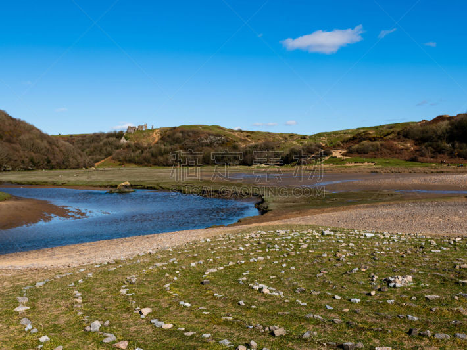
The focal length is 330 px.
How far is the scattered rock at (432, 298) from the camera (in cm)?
712.9
